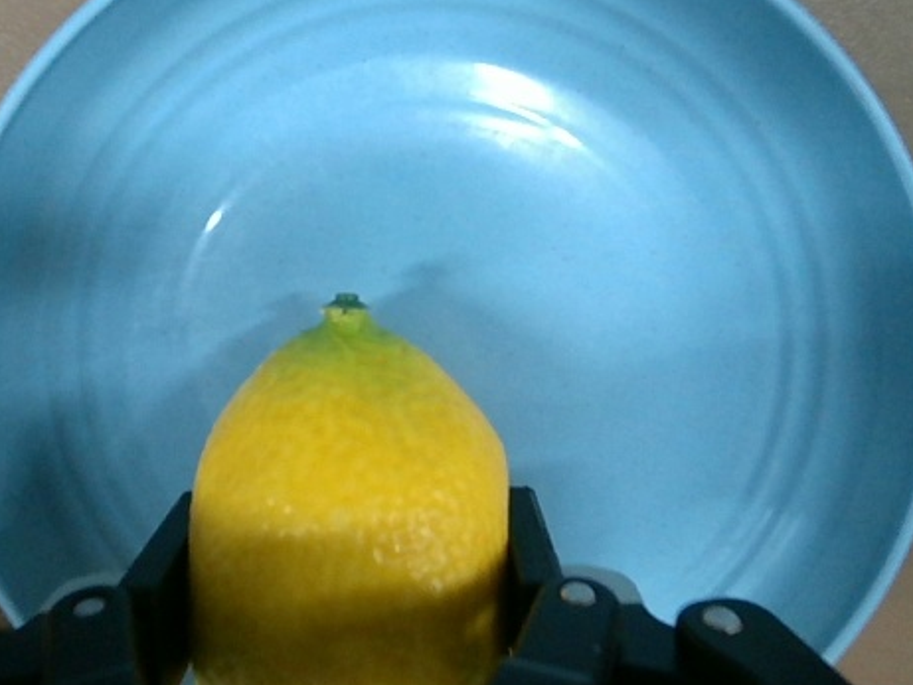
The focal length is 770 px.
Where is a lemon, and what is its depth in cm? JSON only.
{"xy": [348, 528], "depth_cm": 11.7}
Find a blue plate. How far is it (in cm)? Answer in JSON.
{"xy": [493, 103], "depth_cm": 16.0}
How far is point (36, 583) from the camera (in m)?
0.17
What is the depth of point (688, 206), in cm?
16.2
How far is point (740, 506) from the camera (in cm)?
17.0
